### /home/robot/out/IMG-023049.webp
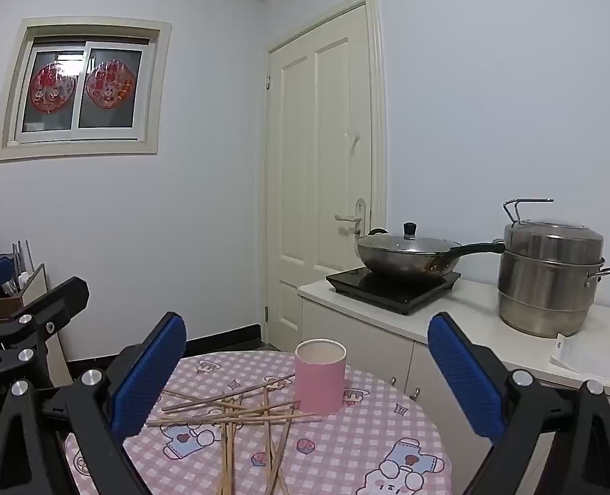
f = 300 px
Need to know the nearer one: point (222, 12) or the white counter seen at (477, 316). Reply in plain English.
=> In this photo, of point (222, 12) and the white counter seen at (477, 316), the one closer to the camera is the white counter seen at (477, 316).
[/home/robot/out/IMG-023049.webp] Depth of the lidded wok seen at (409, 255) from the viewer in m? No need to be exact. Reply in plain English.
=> The lidded wok seen at (409, 255) sits 0.7 m from the camera.
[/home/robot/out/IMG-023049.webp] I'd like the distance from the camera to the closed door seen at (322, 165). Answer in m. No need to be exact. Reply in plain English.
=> The estimated depth of the closed door seen at (322, 165) from the camera is 1.5 m.
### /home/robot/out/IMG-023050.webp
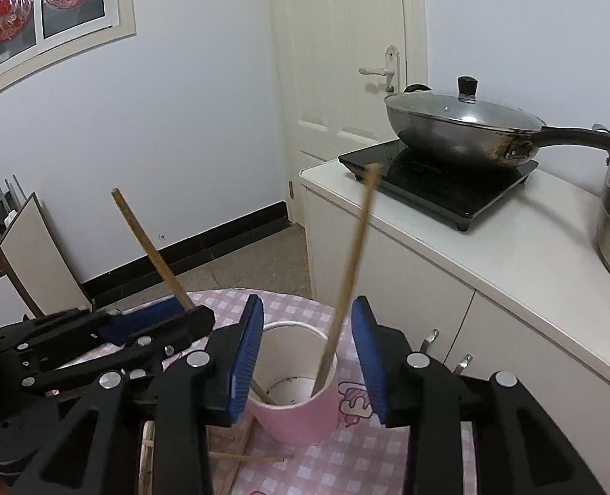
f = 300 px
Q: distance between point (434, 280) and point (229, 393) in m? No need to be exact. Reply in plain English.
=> The direct distance between point (434, 280) and point (229, 393) works out to 0.4 m.
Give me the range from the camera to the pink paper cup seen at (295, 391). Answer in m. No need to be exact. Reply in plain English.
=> In camera coordinates, the pink paper cup seen at (295, 391) has a depth of 0.3 m.
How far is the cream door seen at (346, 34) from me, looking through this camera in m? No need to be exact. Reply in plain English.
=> In camera coordinates, the cream door seen at (346, 34) has a depth of 0.9 m.
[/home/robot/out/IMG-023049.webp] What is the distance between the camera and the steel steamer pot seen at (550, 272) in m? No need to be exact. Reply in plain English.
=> The camera is separated from the steel steamer pot seen at (550, 272) by 0.5 m.
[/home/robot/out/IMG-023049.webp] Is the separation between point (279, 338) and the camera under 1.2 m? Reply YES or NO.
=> NO
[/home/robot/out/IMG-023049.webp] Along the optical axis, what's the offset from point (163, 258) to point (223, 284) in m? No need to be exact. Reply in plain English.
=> The range offset of point (223, 284) beyond point (163, 258) is 0.3 m.
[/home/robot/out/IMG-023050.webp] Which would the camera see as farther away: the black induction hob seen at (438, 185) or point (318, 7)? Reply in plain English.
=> Seen from the camera, of the black induction hob seen at (438, 185) and point (318, 7) the further one is point (318, 7).
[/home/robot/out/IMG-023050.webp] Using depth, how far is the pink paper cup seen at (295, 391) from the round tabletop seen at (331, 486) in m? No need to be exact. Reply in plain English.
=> The pink paper cup seen at (295, 391) and the round tabletop seen at (331, 486) are 0.1 m apart.
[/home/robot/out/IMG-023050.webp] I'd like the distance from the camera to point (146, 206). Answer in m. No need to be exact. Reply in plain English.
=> The range from the camera to point (146, 206) is 1.4 m.
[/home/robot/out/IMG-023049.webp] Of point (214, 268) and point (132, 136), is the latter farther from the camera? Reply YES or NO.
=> NO
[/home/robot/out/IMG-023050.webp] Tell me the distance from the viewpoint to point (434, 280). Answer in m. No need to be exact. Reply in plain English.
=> Looking through the camera, point (434, 280) is about 0.4 m away.
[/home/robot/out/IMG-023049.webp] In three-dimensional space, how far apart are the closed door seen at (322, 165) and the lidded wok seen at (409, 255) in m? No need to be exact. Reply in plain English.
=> Measured point to point, the closed door seen at (322, 165) and the lidded wok seen at (409, 255) are 0.9 m apart.
